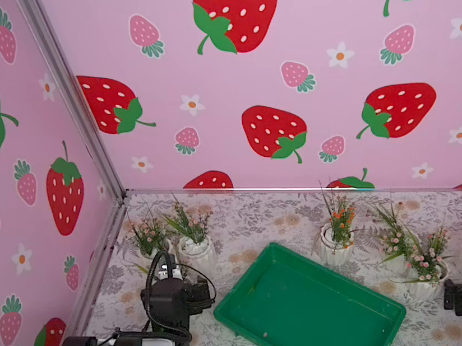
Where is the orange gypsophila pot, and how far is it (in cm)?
(336, 238), 104.3 cm
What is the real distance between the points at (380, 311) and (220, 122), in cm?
63.9
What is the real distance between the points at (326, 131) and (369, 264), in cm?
38.1
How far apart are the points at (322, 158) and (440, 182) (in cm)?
38.3
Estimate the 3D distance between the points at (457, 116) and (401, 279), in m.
0.456
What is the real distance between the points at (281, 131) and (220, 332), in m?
0.554
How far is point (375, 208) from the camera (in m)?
1.041
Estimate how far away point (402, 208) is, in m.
1.200
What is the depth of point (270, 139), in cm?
112.8
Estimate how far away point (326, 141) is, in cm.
114.7
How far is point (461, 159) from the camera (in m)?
1.192
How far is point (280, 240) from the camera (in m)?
1.128
